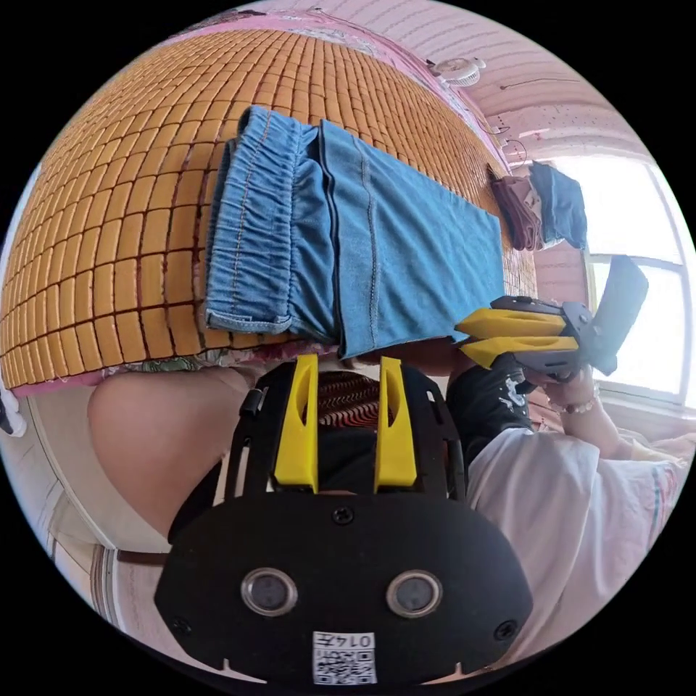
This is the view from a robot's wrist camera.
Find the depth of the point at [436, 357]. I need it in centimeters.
Around 60.5 centimeters
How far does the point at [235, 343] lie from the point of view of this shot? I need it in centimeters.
Around 15.8 centimeters
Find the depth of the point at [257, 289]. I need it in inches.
Around 5.0 inches
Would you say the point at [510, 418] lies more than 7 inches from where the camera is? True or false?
True
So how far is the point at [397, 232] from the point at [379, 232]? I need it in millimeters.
Around 33 millimeters
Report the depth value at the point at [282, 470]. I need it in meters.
Around 0.061 meters
